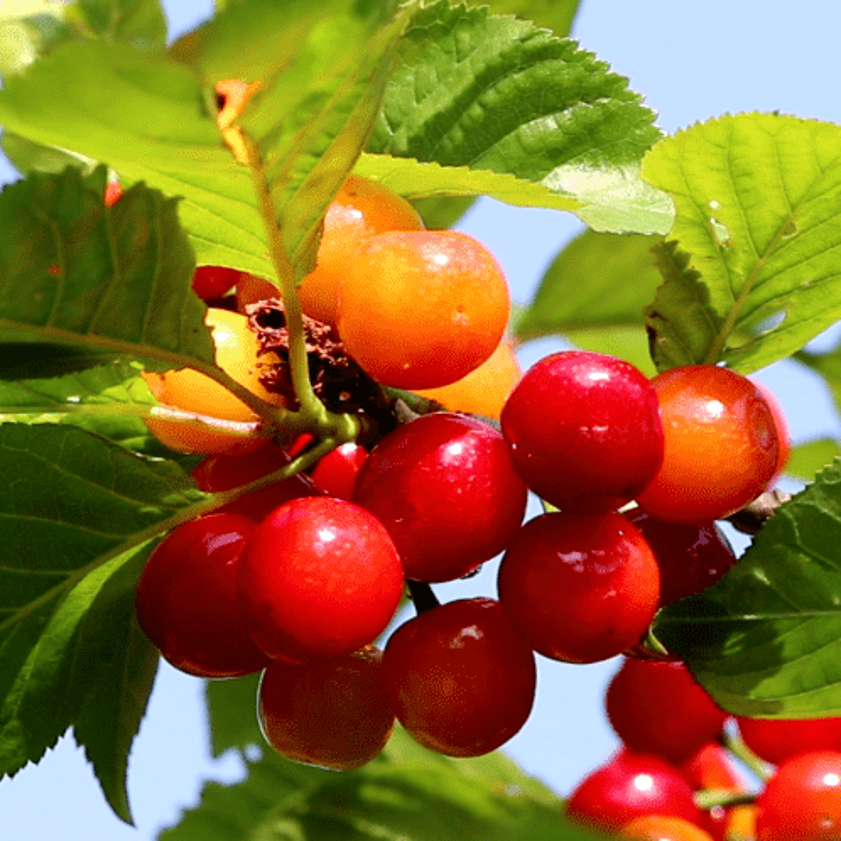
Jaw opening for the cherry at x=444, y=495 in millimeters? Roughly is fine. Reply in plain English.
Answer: It's about 16 millimetres across.
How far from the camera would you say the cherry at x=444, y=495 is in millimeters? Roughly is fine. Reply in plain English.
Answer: 244 millimetres, roughly.
